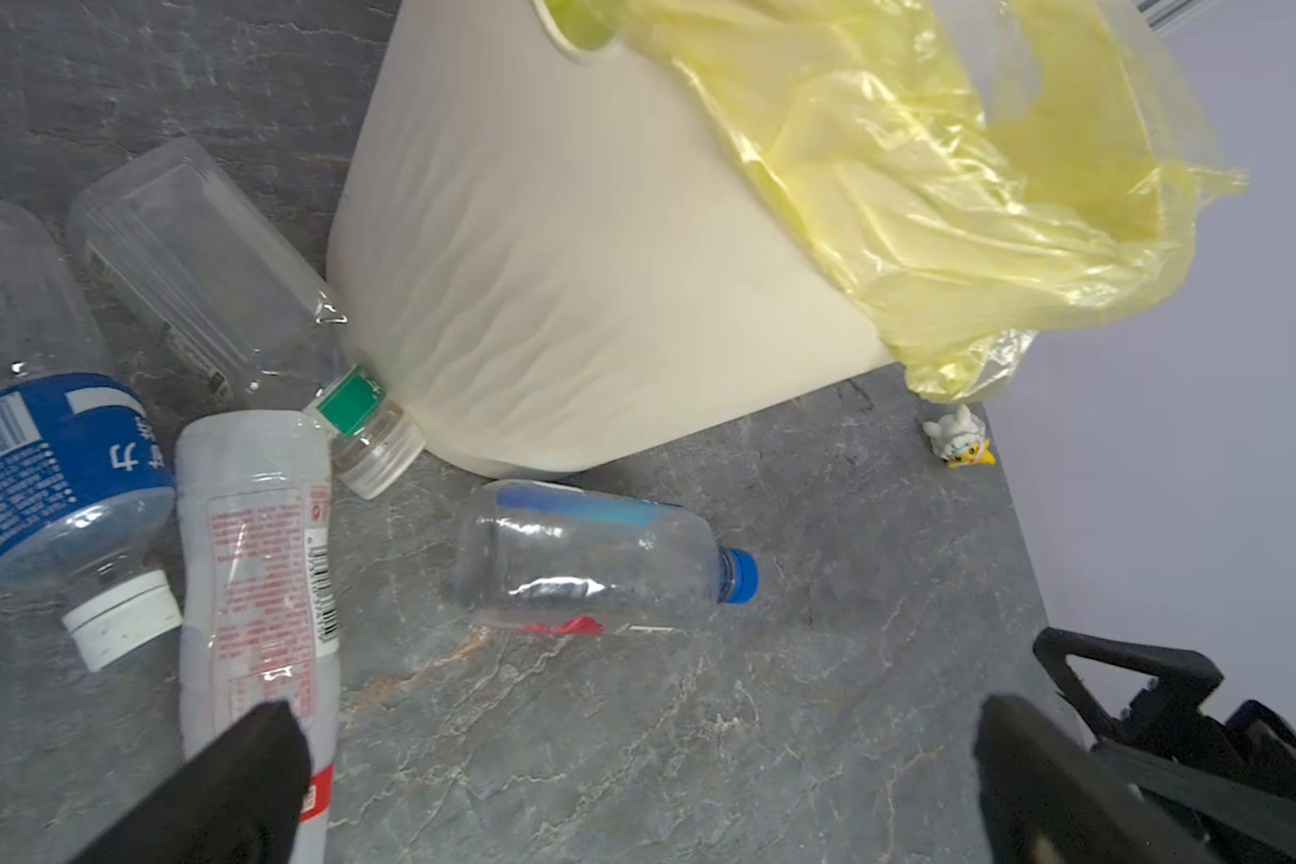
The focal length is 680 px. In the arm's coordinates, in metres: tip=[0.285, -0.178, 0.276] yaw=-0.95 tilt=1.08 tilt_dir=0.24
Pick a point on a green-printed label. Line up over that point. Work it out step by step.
Green-printed label: at (349, 406)
Going straight down, the gripper lands at: (257, 748)
Offset right in the image ≈ 0.000 m
Offset up in the image ≈ 0.128 m
Image right, in the arm's axes = (cos(yaw), sin(yaw)) = (cos(-0.95), sin(-0.95)) = (0.582, -0.813)
Image up, in the arm's axes = (-sin(yaw), cos(yaw)) = (0.813, 0.582)
Move = offset right · image right + offset up · image up = 0.000 · (0.582, -0.813) + 0.128 · (0.813, 0.582) = (0.104, 0.074) m
Goal = tip + move = (0.285, -0.178) + (0.104, 0.074) = (0.389, -0.104) m
Distance to move = √(0.104² + 0.074²) = 0.128 m
Lined up before the move (within 0.02 m)? 0.128 ≥ 0.02, so no
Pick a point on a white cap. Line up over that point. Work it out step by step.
White cap: at (128, 615)
Going straight down, the gripper lands at: (257, 748)
Offset right in the image ≈ -0.059 m
Offset up in the image ≈ 0.038 m
Image right, in the arm's axes = (cos(yaw), sin(yaw)) = (cos(-0.95), sin(-0.95)) = (0.582, -0.813)
Image up, in the arm's axes = (-sin(yaw), cos(yaw)) = (0.813, 0.582)
Move = offset right · image right + offset up · image up = -0.059 · (0.582, -0.813) + 0.038 · (0.813, 0.582) = (-0.003, 0.070) m
Goal = tip + move = (0.285, -0.178) + (-0.003, 0.070) = (0.282, -0.108) m
Distance to move = √((-0.003)² + 0.070²) = 0.070 m
Lined up before the move (within 0.02 m)? 0.070 ≥ 0.02, so no
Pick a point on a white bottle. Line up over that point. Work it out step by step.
White bottle: at (255, 473)
Going straight down, the gripper lands at: (257, 748)
Offset right in the image ≈ -0.032 m
Offset up in the image ≈ 0.087 m
Image right, in the arm's axes = (cos(yaw), sin(yaw)) = (cos(-0.95), sin(-0.95)) = (0.582, -0.813)
Image up, in the arm's axes = (-sin(yaw), cos(yaw)) = (0.813, 0.582)
Move = offset right · image right + offset up · image up = -0.032 · (0.582, -0.813) + 0.087 · (0.813, 0.582) = (0.052, 0.077) m
Goal = tip + move = (0.285, -0.178) + (0.052, 0.077) = (0.337, -0.101) m
Distance to move = √(0.052² + 0.077²) = 0.093 m
Lined up before the move (within 0.02 m)? 0.093 ≥ 0.02, so no
